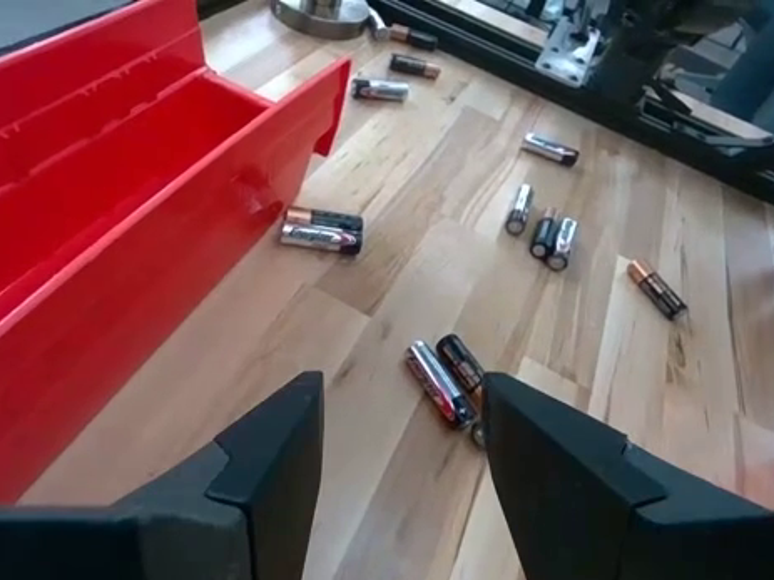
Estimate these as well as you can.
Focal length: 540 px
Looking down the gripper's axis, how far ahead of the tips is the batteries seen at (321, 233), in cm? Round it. About 23 cm, forward only.
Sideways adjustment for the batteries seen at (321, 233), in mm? Roughly 35 mm to the left.
